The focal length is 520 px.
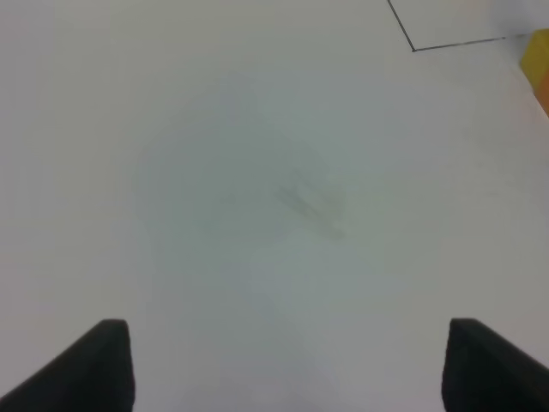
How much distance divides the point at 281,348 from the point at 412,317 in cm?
8.9

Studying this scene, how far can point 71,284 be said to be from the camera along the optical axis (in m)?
0.372

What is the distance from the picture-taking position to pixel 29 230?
40.1 centimetres

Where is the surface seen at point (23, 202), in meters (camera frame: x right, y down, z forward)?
(-0.197, -0.001, 0.416)

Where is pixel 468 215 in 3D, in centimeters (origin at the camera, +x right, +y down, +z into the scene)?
(14.5, 0.9, 39.0)

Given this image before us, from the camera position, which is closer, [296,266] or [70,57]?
[296,266]

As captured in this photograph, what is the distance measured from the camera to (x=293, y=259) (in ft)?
1.233

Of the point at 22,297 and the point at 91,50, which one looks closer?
the point at 22,297

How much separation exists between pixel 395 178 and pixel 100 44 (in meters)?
0.320

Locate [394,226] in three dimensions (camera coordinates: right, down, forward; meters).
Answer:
(0.089, 0.017, 0.388)

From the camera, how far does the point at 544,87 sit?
45.1cm

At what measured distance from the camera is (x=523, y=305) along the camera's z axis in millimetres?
349

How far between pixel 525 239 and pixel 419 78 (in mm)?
176

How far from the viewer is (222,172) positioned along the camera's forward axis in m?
0.424

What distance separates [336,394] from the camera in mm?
322

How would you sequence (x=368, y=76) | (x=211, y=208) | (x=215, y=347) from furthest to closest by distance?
1. (x=368, y=76)
2. (x=211, y=208)
3. (x=215, y=347)

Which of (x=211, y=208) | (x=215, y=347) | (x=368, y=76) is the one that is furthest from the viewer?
(x=368, y=76)

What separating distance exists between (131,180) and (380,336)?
0.227 metres

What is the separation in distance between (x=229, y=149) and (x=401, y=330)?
199mm

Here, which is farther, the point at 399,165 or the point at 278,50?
the point at 278,50

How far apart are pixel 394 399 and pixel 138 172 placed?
257 millimetres

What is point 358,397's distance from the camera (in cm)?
32.0

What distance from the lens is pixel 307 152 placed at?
43.1 centimetres
